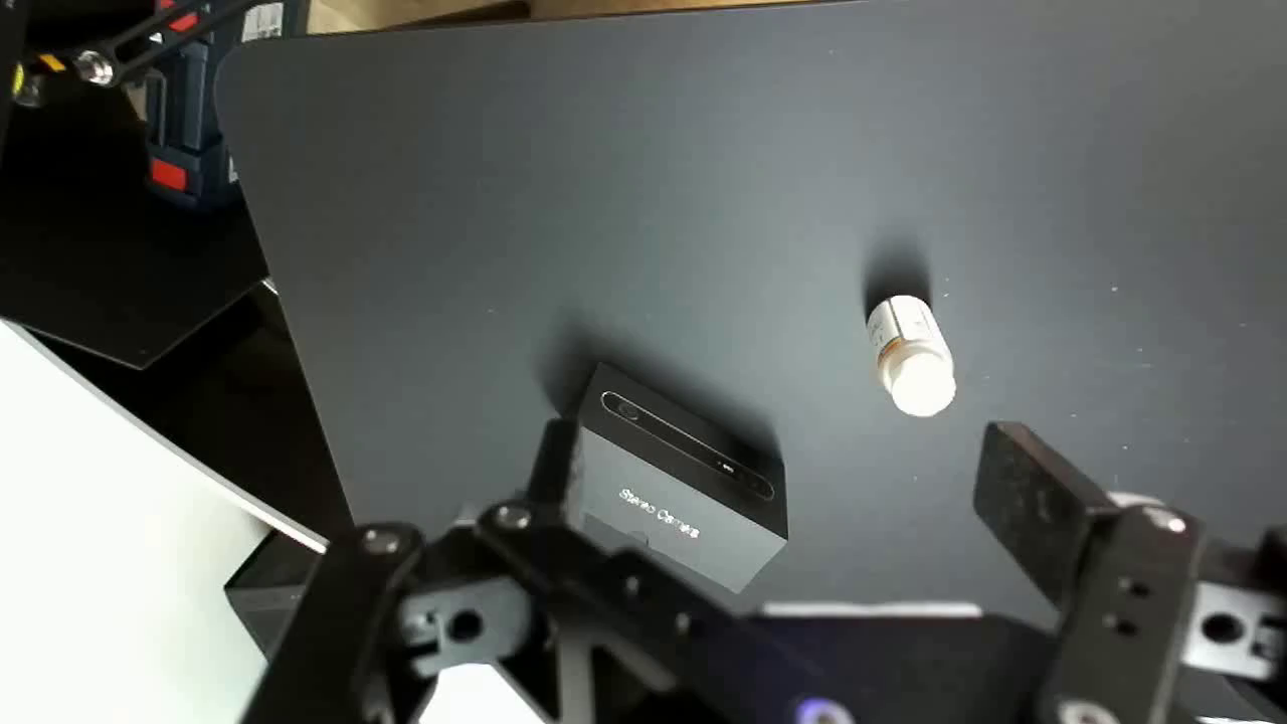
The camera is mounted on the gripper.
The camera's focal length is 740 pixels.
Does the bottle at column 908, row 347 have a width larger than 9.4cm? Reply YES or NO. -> NO
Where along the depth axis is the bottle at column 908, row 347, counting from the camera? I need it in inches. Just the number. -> 20.5
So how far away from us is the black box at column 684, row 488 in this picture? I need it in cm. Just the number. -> 59.4
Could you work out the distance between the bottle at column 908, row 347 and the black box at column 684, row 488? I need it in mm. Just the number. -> 204
